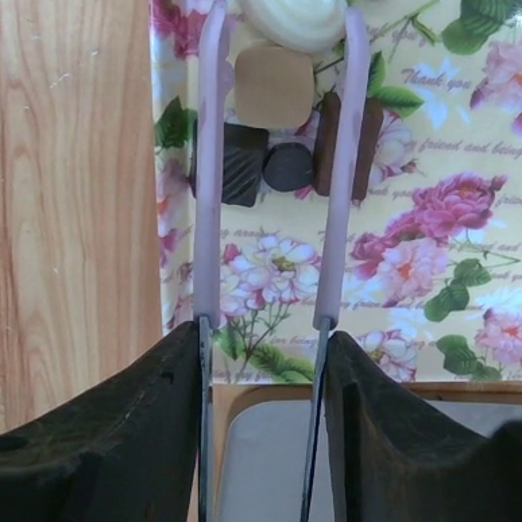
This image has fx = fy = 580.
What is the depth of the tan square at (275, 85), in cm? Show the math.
True span: about 2.7 cm
Endpoints: (234, 83), (315, 87)
Span in pixels = sqrt((315 - 234)^2 + (87 - 83)^2) = 81 px
Depth = focal length * true span / span in pixels = 580 * 2.7 / 81 = 19.3 cm
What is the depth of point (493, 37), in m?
0.199
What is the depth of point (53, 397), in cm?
27.8
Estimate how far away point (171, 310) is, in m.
0.237
